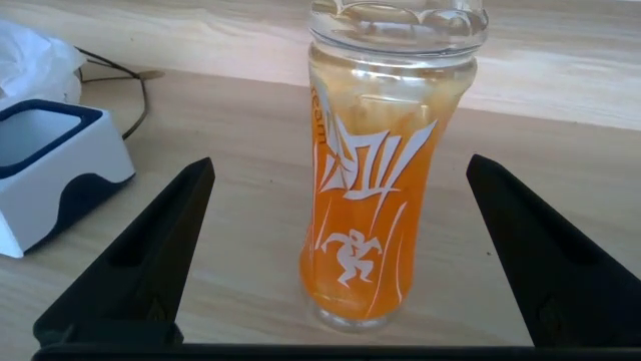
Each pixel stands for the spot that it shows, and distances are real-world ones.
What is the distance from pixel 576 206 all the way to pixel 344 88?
0.311 metres

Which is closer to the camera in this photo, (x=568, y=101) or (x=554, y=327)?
(x=554, y=327)

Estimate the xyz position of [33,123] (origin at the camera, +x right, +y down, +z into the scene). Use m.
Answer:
(-0.242, -0.044, 0.275)

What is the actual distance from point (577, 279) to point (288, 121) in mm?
386

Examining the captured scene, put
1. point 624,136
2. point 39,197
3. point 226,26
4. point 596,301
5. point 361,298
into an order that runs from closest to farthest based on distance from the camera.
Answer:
point 596,301 < point 361,298 < point 39,197 < point 624,136 < point 226,26

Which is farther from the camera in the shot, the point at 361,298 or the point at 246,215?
the point at 246,215

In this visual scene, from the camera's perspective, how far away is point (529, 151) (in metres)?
0.383

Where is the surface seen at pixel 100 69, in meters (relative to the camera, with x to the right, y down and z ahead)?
(-0.389, -0.188, 0.577)

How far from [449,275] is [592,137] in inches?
12.58

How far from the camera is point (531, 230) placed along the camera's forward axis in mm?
90

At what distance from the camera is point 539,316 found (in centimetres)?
8.6

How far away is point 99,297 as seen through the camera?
66 millimetres

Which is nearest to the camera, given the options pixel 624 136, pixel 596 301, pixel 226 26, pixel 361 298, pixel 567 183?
pixel 596 301

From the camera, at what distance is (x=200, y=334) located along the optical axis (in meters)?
0.205

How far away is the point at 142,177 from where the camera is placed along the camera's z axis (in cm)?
33.1

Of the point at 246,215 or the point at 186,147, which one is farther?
the point at 186,147

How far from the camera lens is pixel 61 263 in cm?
24.4

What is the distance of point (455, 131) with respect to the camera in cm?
41.7

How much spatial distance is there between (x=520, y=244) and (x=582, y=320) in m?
0.025

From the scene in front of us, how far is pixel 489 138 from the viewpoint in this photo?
15.92 inches

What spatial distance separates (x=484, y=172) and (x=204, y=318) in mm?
189

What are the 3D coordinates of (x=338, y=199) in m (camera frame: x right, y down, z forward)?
(0.007, 0.009, 0.142)

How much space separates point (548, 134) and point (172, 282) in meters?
0.470
